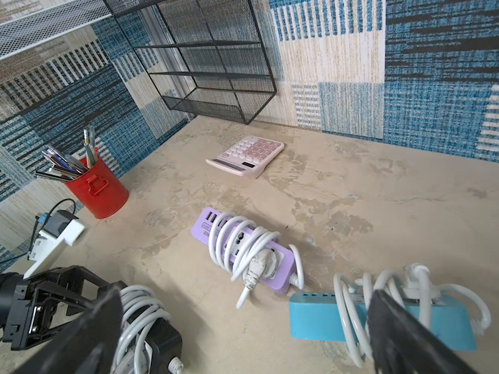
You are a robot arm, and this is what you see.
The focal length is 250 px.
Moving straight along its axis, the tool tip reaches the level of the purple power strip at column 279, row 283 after 6.2 inches.
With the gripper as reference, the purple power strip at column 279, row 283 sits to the right.
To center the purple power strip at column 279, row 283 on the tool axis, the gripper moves 1.5 inches to the right and 7.0 inches down.
